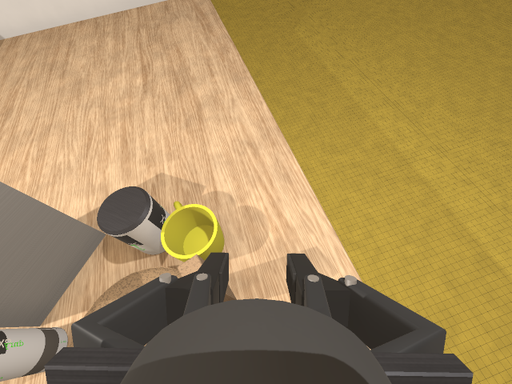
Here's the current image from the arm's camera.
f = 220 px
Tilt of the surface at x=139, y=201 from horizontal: 0 deg
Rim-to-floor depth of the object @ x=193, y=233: 7cm
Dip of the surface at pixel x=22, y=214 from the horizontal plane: 90 deg
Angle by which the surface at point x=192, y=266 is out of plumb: 90 deg
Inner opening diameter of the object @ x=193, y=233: 7cm
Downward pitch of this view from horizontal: 60 deg
